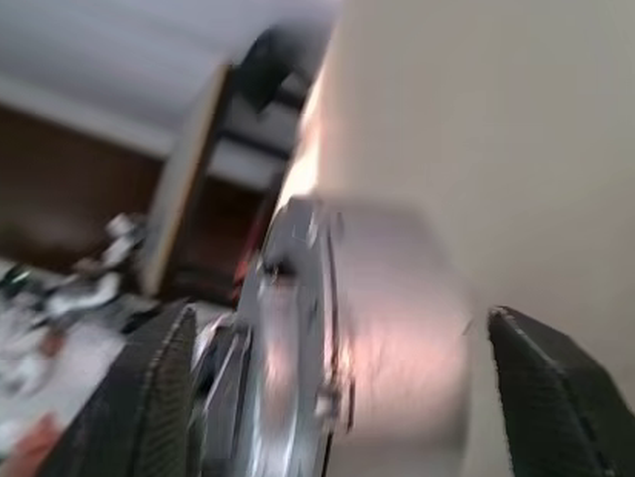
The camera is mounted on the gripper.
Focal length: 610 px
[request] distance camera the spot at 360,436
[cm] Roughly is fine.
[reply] Approximately 9cm.
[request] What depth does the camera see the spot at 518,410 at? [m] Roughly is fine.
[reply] That's 0.09m.
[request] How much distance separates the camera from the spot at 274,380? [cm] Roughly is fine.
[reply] Looks like 10cm.
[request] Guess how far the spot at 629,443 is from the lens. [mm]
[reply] About 76mm.
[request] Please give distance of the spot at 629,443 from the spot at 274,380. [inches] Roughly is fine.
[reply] Just about 2in.
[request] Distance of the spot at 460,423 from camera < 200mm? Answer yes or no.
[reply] yes
